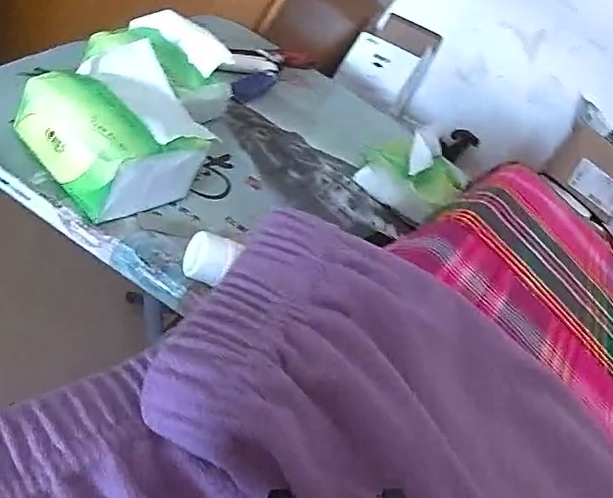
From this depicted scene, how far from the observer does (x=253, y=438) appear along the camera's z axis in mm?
120

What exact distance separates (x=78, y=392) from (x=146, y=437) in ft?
0.08

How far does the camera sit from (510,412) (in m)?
0.19

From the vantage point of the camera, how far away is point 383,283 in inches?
7.76

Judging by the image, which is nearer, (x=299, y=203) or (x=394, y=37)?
(x=299, y=203)

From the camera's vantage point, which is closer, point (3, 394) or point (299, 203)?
point (299, 203)

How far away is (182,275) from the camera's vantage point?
0.37 metres

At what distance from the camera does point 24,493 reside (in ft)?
0.35

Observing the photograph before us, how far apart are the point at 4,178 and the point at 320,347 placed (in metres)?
0.33

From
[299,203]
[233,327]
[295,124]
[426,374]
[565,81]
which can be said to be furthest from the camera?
[565,81]

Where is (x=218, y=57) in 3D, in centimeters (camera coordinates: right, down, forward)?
(-8.5, -18.9, 49.3)

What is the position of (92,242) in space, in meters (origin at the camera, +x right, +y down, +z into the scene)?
(-0.152, -0.010, 0.363)

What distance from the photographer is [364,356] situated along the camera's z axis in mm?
154

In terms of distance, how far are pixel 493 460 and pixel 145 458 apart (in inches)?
4.54

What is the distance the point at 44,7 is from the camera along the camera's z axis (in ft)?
3.36

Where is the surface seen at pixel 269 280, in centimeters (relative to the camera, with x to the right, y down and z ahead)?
(-1.2, 1.0, 17.3)

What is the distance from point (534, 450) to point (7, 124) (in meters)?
0.44

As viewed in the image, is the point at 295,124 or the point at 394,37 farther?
the point at 394,37

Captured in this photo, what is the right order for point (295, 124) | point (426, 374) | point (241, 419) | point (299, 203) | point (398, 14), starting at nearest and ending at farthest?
1. point (241, 419)
2. point (426, 374)
3. point (299, 203)
4. point (295, 124)
5. point (398, 14)

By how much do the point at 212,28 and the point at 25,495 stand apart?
792 millimetres

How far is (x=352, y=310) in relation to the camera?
173mm

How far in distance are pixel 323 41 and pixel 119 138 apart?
87.5cm

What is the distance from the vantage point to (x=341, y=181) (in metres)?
0.60
